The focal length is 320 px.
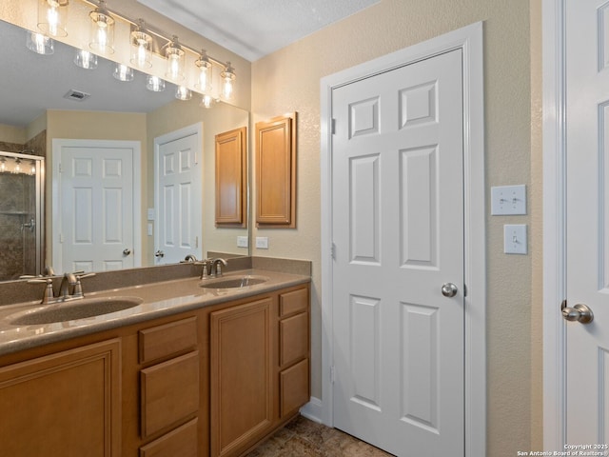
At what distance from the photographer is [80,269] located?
1.60m

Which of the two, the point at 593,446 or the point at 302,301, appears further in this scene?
the point at 302,301

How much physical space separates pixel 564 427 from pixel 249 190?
2128 millimetres

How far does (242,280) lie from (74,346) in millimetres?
1123

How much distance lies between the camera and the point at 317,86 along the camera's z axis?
208 cm

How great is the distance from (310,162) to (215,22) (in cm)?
104

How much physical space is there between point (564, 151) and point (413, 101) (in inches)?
28.3

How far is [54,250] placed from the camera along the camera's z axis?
1.55 metres

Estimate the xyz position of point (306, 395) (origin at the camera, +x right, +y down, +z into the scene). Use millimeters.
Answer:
(15, 1070, 2064)

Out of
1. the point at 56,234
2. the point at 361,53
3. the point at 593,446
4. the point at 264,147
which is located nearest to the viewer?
the point at 593,446

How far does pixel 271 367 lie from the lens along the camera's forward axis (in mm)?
1823

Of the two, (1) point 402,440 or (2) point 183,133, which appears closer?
(1) point 402,440

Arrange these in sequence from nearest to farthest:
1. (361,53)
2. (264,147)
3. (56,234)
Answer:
(56,234) → (361,53) → (264,147)

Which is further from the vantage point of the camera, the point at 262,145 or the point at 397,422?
the point at 262,145

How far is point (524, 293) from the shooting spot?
137 cm

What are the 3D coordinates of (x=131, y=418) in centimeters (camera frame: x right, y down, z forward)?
(-65, 71, 121)

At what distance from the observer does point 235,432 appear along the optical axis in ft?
5.26

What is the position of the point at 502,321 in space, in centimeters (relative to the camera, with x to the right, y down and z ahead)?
(87, 41, 142)

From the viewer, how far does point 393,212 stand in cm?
174

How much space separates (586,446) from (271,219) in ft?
6.17

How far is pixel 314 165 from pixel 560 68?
50.1 inches

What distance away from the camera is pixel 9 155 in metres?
1.41

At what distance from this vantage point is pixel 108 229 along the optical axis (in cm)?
173
